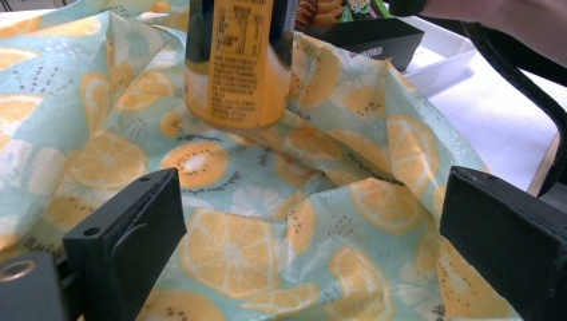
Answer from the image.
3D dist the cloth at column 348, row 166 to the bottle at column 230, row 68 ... 11cm.
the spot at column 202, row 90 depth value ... 15cm.
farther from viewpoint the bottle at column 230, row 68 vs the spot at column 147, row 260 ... The bottle at column 230, row 68.
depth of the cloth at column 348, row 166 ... 21cm.
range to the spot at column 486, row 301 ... 10cm.
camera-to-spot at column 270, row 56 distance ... 14cm.
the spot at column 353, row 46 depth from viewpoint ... 29cm.
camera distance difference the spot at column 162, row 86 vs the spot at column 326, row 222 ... 7cm.
